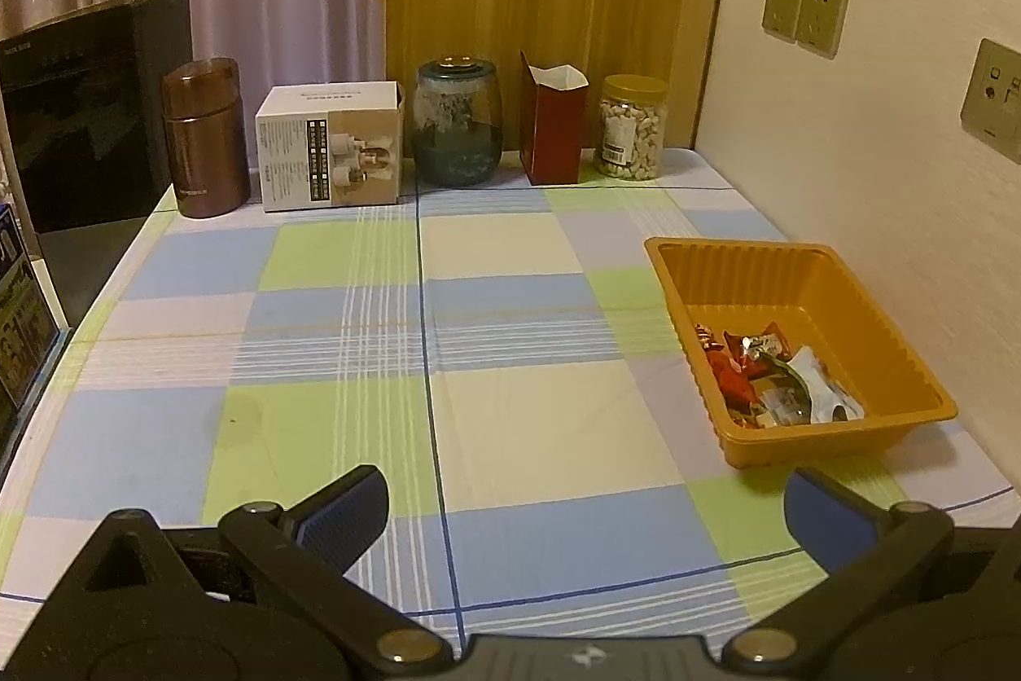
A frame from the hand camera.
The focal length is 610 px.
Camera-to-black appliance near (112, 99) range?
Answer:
approx. 70.5 centimetres
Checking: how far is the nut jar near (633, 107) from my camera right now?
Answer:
approx. 80.0 centimetres
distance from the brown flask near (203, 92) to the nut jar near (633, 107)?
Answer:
approx. 56.8 centimetres
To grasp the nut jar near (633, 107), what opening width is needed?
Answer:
approx. 8.7 centimetres
